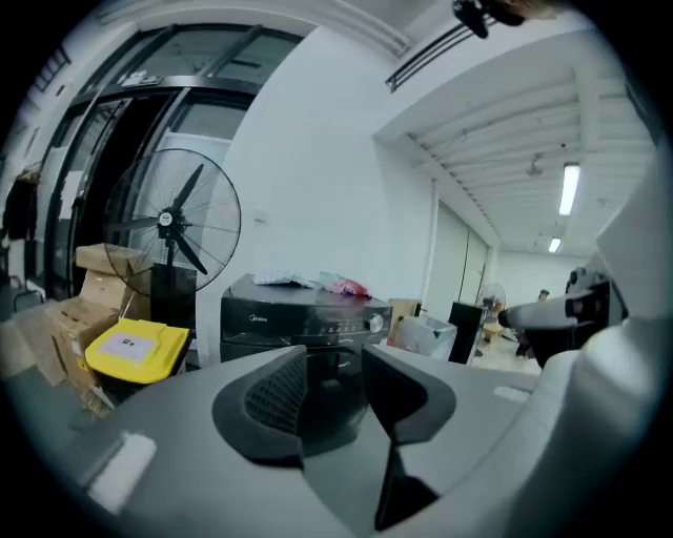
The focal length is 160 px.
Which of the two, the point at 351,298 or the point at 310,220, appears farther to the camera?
the point at 310,220

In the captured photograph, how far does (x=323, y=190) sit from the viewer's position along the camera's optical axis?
1.187 meters

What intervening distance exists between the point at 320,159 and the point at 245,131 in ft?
2.030

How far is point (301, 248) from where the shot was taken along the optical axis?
1.159 metres

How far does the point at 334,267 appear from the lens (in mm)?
1298

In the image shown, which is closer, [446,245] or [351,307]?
[351,307]

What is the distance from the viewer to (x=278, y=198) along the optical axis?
104.2cm

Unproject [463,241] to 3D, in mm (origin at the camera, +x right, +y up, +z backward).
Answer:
(2567, 558, -2720)

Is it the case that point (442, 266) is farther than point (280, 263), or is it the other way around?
point (442, 266)

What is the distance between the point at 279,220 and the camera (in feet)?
3.500

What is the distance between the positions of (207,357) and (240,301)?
1029mm

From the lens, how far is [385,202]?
1.478 metres

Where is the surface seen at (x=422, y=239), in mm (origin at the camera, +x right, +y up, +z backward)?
(1049, 364, -1808)

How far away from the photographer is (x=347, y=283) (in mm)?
681

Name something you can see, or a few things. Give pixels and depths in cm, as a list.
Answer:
- machine (299,322): 42.3 cm

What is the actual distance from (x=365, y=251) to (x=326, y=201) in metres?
0.556

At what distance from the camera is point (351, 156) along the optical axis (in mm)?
1262

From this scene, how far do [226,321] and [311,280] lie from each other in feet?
2.859
